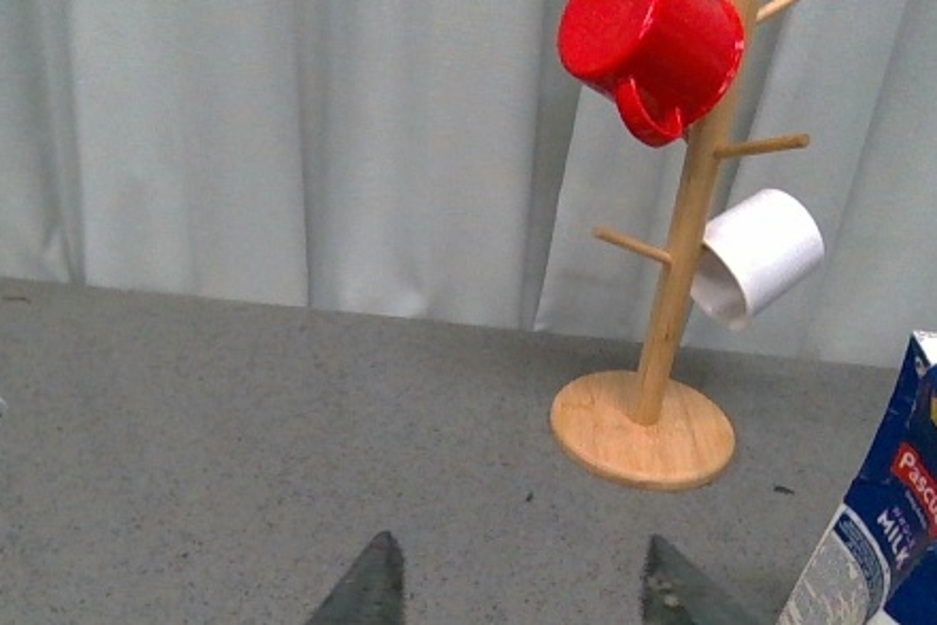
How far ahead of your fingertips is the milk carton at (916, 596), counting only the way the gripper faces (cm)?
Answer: 16.0 centimeters.
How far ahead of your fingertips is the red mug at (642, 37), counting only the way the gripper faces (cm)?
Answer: 35.3 centimeters.
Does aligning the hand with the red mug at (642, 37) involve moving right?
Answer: Yes.
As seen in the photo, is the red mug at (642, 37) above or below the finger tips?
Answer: In the photo, the red mug at (642, 37) is above the finger tips.
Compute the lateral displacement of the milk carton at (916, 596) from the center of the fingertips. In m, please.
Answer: Roughly 0.173 meters right for the milk carton at (916, 596).
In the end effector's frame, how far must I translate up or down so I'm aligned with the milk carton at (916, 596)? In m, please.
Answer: The TCP, moving up or down in gripper coordinates to center on the milk carton at (916, 596), needs to go 0.154 meters down.
